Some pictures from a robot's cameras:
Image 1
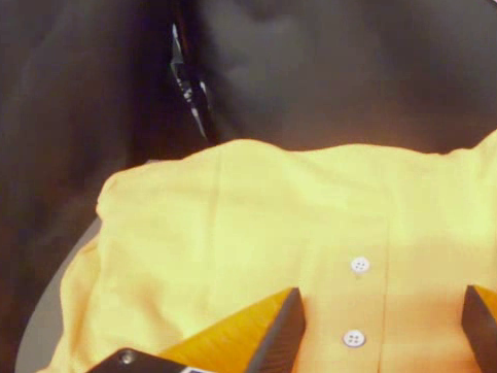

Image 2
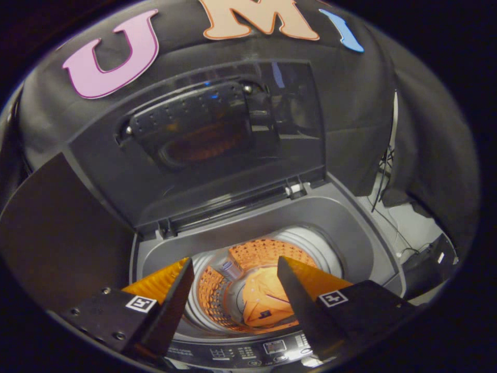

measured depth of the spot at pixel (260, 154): 23 cm
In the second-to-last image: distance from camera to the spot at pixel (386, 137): 45 cm
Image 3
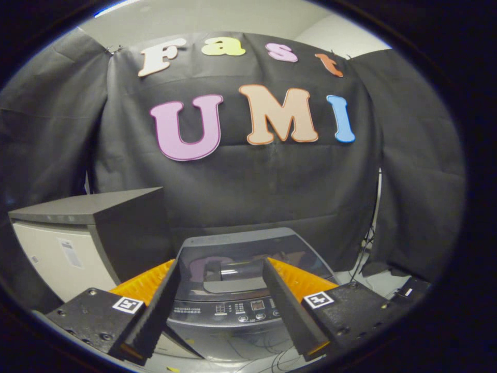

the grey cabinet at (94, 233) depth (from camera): 13 cm
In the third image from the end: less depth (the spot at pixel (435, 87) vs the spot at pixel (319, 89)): The spot at pixel (435, 87)
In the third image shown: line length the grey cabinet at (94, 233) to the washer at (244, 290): 27 cm
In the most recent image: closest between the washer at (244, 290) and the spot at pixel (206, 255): The washer at (244, 290)
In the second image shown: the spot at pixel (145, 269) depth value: 19 cm
